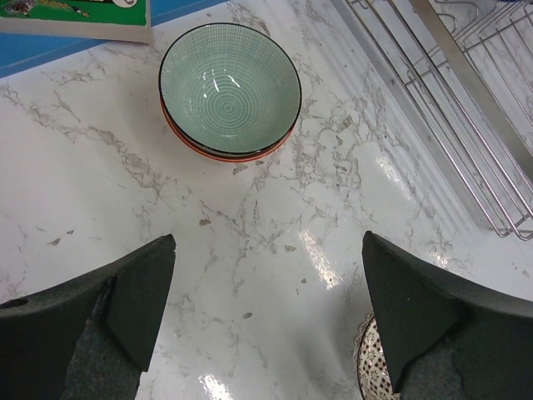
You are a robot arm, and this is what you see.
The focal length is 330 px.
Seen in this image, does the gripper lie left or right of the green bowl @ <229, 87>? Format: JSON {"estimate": "right"}
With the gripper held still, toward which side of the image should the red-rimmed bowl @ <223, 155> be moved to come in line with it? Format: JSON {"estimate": "right"}
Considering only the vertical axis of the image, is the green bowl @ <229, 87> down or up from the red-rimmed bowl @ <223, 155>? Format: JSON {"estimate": "up"}
